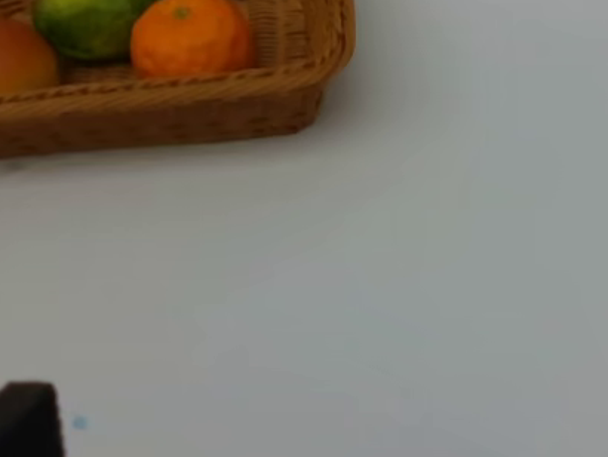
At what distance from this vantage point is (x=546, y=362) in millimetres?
429

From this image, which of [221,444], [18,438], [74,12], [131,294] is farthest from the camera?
[74,12]

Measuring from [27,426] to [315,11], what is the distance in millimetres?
497

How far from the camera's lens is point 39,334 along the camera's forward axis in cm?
47.8

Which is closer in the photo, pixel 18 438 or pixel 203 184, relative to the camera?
pixel 18 438

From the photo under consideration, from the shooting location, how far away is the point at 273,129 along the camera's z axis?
548 millimetres

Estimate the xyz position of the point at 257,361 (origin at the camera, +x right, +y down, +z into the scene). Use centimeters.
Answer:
(-2.3, 6.6, 45.0)

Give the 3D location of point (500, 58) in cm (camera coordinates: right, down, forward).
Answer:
(12.9, -11.1, 57.7)

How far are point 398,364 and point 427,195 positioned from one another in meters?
0.112

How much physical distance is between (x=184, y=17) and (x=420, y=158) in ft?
0.538

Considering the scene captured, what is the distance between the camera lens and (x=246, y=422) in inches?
16.89

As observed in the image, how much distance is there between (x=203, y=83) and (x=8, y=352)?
0.570ft

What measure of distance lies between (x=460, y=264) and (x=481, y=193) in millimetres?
53

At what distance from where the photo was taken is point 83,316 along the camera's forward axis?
482 millimetres

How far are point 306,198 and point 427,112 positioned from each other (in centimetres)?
10.0

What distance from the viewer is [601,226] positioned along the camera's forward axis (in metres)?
0.478

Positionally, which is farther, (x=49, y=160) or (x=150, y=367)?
(x=49, y=160)

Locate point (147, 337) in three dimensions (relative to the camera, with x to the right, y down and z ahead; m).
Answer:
(-0.080, 0.056, 0.468)

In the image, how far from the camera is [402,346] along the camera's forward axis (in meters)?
0.445

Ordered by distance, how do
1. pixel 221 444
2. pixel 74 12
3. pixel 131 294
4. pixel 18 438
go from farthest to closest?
pixel 74 12 > pixel 131 294 > pixel 221 444 > pixel 18 438

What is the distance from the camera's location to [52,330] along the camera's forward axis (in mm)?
479

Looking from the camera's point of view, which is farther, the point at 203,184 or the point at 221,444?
the point at 203,184

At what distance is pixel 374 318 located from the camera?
1.501 ft
